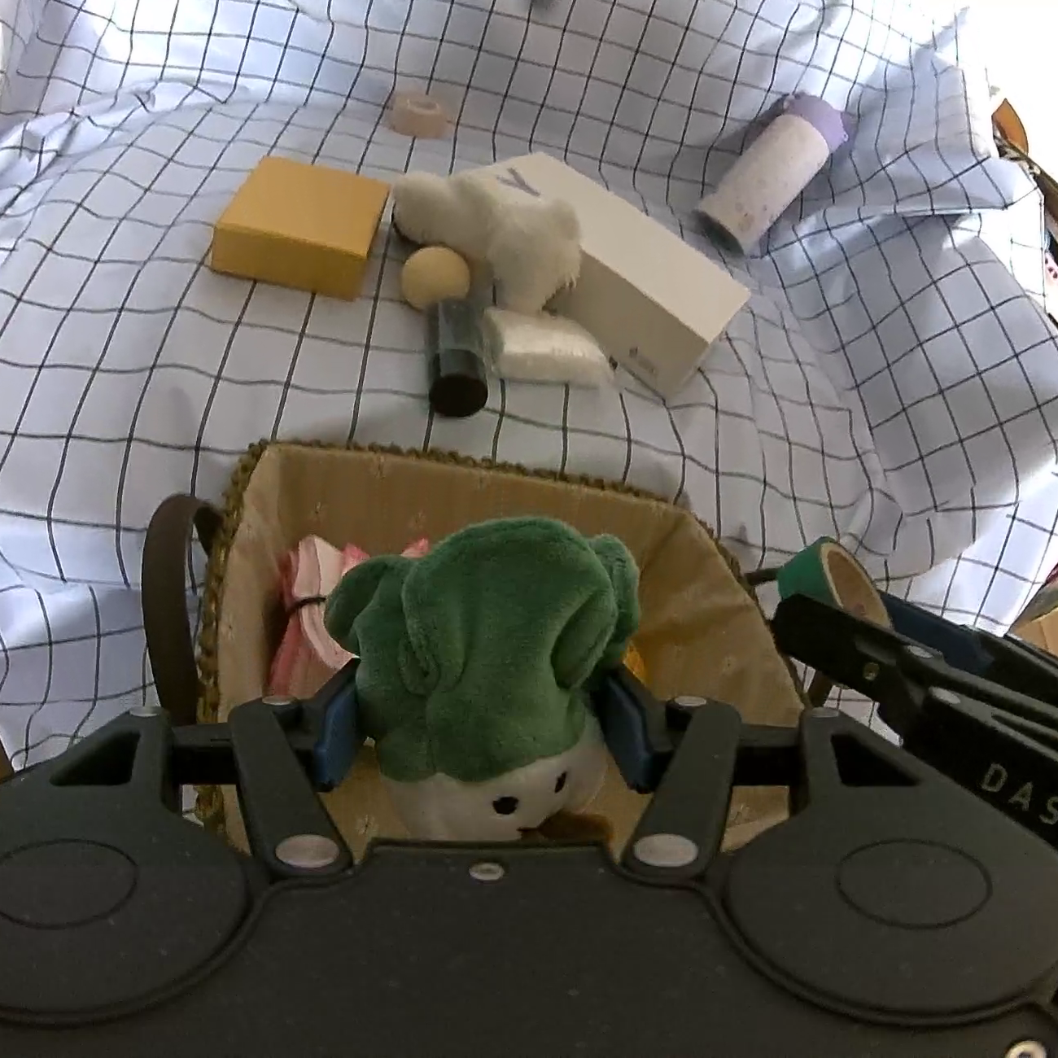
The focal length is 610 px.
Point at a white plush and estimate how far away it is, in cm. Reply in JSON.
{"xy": [492, 220], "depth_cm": 27.9}
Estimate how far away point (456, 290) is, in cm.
31.0
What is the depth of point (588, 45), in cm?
40.9
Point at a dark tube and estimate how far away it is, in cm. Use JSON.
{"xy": [456, 359], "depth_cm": 26.5}
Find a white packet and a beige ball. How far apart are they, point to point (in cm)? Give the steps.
White packet: pixel (545, 347), depth ~ 29.1 cm
Beige ball: pixel (435, 277), depth ~ 30.5 cm
Difference in the image plane ~ 7.2 cm
Depth difference = 30.5 - 29.1 = 1.4 cm
Straight-line distance = sqrt(difference in the image plane**2 + depth difference**2) = sqrt(7.2**2 + 1.4**2) = 7.3 cm
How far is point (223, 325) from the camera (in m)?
0.276
